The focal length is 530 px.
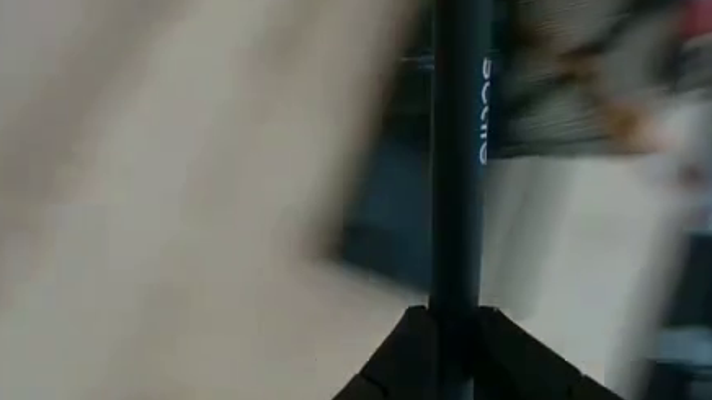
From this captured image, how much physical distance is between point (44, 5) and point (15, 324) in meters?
0.12

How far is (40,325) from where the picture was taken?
0.21 m

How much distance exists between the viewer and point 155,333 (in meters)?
0.24

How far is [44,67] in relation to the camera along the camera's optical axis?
0.20 meters

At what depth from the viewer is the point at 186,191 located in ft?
0.78

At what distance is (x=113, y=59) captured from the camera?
21.5 cm

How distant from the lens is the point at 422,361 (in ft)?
0.25

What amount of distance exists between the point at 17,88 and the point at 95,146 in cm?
3.1

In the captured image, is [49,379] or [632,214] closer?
[49,379]

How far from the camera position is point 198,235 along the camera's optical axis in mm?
244

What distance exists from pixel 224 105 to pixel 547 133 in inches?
6.93

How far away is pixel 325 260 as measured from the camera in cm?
29.2

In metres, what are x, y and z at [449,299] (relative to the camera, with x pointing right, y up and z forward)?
(0.017, -0.018, 0.095)

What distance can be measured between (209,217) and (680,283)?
1.973ft

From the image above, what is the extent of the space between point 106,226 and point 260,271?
74 mm

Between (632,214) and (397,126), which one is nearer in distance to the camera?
(397,126)

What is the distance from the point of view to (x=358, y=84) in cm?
29.2

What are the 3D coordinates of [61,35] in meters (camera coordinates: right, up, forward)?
(-0.105, 0.059, 0.203)

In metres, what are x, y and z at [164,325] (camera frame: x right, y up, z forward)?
(-0.085, -0.056, 0.239)

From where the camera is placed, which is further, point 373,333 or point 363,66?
point 373,333

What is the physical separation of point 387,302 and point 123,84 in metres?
0.19

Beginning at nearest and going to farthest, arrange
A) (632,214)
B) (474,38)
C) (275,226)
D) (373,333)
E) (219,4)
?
1. (474,38)
2. (219,4)
3. (275,226)
4. (373,333)
5. (632,214)

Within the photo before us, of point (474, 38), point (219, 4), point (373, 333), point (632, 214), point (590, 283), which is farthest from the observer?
point (632, 214)
